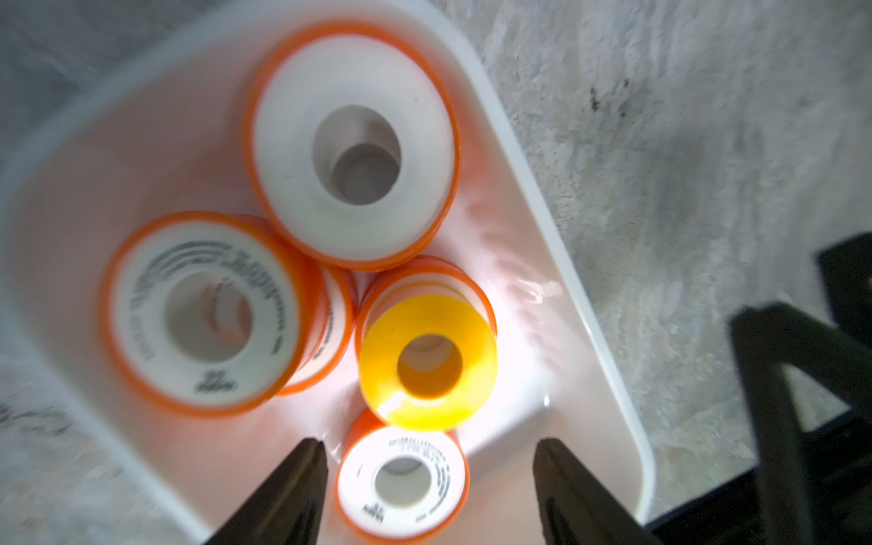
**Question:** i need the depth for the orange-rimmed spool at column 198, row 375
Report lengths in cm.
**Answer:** 11.0 cm

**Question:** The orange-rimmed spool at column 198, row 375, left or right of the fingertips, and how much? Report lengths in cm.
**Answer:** 8.4 cm left

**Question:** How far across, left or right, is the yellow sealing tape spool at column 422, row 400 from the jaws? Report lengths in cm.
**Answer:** 0.4 cm left

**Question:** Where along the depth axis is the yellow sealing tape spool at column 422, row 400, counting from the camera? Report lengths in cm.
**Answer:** 13.0 cm

